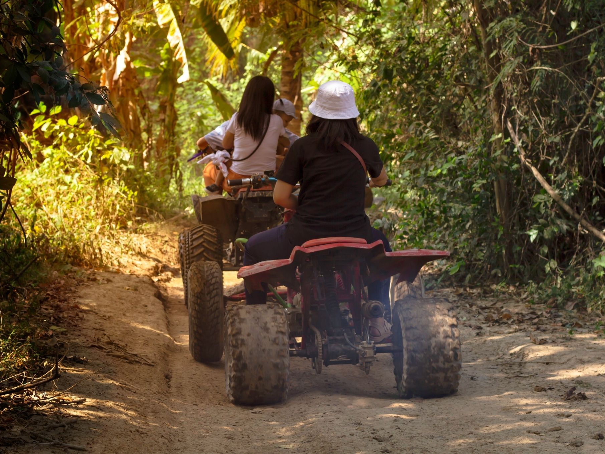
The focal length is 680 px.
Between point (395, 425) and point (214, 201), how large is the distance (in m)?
3.61

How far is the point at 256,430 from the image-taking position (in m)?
4.16

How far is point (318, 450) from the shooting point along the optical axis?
372 centimetres

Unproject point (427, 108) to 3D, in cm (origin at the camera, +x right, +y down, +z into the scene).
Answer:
(158, -149, 868)

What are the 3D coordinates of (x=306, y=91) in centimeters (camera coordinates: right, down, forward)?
(9, -320, 1618)

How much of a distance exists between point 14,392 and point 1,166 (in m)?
1.34

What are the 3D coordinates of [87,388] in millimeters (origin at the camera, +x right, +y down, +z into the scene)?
(-1423, 1069, 4515)

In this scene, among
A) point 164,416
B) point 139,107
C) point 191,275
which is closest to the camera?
point 164,416

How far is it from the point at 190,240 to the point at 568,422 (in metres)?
4.09

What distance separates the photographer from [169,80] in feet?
44.6

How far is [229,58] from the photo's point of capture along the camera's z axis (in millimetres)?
12304

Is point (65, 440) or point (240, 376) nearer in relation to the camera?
point (65, 440)

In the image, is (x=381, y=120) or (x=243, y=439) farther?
(x=381, y=120)

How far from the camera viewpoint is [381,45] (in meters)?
8.91

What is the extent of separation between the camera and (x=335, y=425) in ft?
13.2

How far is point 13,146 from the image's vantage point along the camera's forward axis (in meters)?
4.06

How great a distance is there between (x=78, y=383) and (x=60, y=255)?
12.5ft

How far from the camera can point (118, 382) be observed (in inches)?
189

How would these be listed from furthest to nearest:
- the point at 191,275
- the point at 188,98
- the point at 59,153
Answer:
1. the point at 188,98
2. the point at 59,153
3. the point at 191,275

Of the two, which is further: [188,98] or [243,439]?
[188,98]

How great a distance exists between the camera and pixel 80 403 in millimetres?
4122

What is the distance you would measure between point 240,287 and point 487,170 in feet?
11.1

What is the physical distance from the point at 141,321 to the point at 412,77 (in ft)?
14.7
